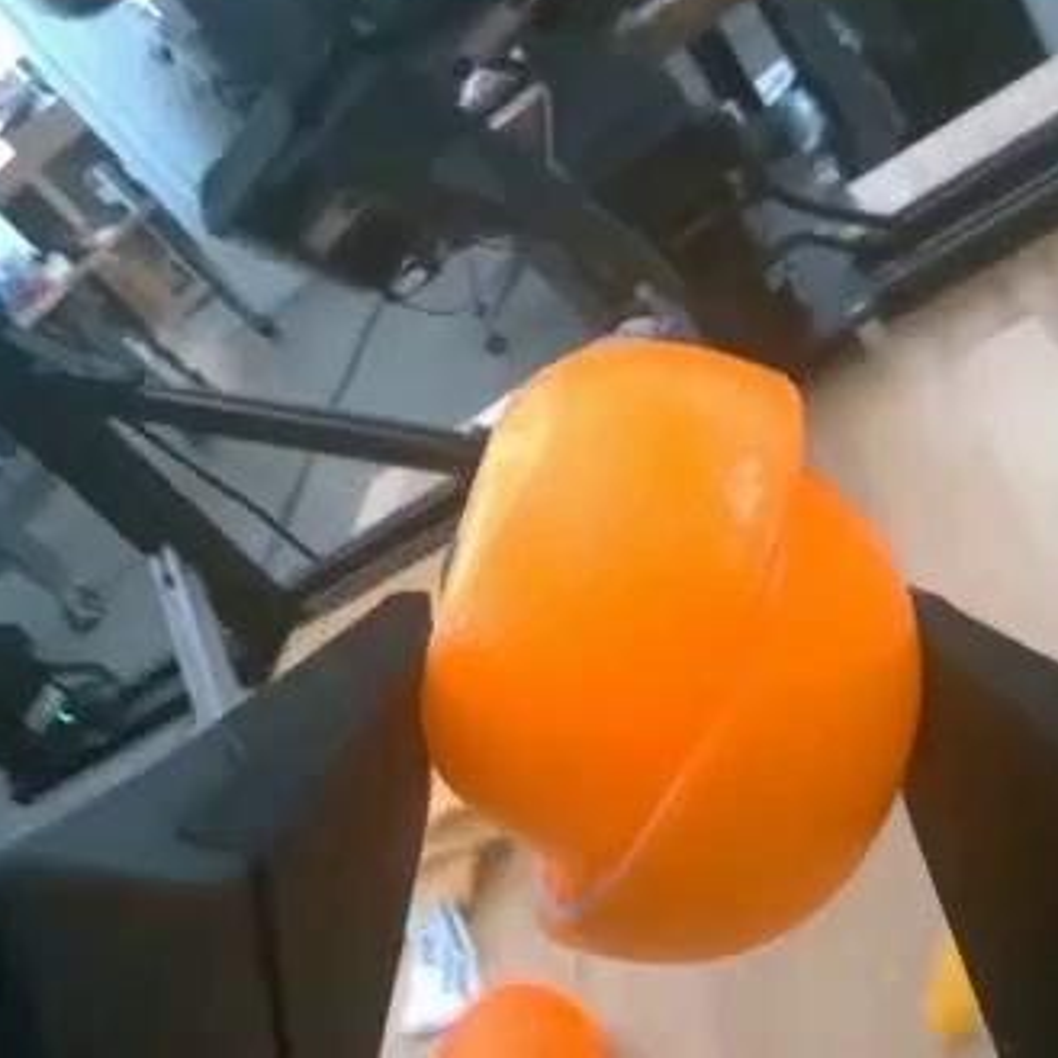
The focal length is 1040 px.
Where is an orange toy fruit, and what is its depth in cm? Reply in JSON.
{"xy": [670, 660], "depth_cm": 8.5}
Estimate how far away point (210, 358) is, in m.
4.987
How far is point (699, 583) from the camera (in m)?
0.086
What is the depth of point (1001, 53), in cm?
209.7
